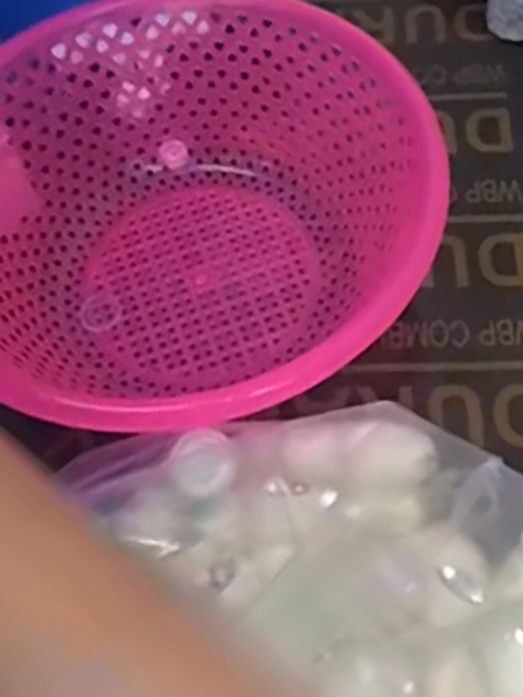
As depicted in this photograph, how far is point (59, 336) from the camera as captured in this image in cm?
47.7

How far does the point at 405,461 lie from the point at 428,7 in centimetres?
36.3

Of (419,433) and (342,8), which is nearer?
(419,433)

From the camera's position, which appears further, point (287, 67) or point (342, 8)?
point (342, 8)

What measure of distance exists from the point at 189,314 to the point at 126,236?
0.070 m

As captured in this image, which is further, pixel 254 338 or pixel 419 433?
pixel 254 338

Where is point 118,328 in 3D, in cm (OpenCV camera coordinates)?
(-7.9, -1.1, 48.4)

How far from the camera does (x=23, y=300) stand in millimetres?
473

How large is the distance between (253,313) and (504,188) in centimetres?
17.0

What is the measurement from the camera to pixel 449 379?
44.8cm

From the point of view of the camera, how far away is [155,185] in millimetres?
531

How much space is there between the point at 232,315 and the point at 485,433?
15.2 centimetres

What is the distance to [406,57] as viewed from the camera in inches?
22.36

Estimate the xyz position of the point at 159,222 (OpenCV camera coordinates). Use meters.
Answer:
(-0.060, -0.076, 0.517)

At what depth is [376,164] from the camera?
461 mm

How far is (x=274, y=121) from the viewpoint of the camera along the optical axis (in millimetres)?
508

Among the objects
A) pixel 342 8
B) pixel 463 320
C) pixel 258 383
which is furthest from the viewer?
pixel 342 8

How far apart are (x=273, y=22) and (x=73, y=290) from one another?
7.34 inches

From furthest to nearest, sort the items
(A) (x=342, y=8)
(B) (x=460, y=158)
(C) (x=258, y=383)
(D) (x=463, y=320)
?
(A) (x=342, y=8) → (B) (x=460, y=158) → (D) (x=463, y=320) → (C) (x=258, y=383)

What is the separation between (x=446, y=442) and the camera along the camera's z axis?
14.69 inches

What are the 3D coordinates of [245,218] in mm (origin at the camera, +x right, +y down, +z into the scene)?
(-9, -78, 513)

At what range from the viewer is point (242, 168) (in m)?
0.529

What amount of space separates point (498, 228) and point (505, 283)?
3.6 cm
